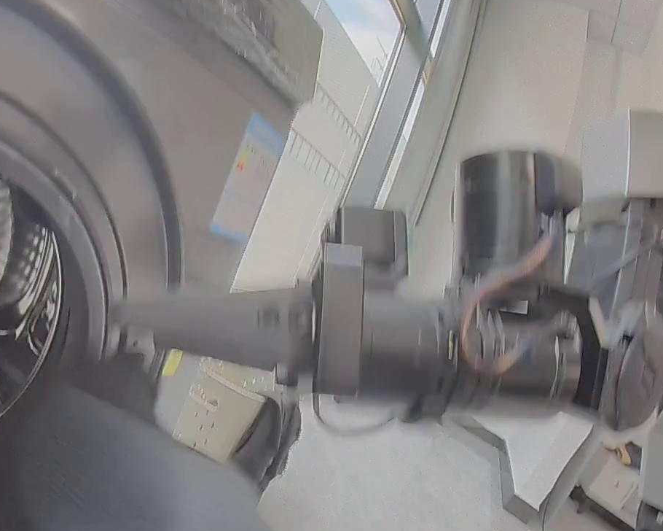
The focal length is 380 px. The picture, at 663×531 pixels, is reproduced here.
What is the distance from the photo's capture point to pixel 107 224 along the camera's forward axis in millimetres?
244

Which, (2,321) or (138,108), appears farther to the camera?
(2,321)

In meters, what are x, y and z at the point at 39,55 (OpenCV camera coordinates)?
(-0.150, -0.129, 0.161)

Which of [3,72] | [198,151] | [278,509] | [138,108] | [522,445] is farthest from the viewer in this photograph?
[522,445]

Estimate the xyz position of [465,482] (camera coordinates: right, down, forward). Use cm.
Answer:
(70.3, 98.2, 169.6)

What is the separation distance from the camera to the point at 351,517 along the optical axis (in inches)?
39.72

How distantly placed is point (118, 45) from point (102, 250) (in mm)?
143

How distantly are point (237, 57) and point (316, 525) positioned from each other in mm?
1048

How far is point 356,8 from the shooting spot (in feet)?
5.361

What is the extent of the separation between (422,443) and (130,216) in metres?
2.044

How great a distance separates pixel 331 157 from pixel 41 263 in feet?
5.215

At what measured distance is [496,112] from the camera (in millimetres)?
2345

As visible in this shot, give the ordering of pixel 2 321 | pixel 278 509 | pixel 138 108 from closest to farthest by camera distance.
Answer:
pixel 138 108 < pixel 2 321 < pixel 278 509

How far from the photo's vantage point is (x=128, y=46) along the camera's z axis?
0.669ft

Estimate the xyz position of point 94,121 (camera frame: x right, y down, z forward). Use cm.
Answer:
(-14.3, -10.0, 20.8)

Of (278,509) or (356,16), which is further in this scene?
(356,16)

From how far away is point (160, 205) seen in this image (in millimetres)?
278

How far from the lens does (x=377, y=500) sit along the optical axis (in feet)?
3.856

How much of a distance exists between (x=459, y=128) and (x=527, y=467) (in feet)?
6.243

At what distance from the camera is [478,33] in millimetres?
2365

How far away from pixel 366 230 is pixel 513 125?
2528mm

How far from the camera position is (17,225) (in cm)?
41.3

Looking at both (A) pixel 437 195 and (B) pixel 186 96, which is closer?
(B) pixel 186 96
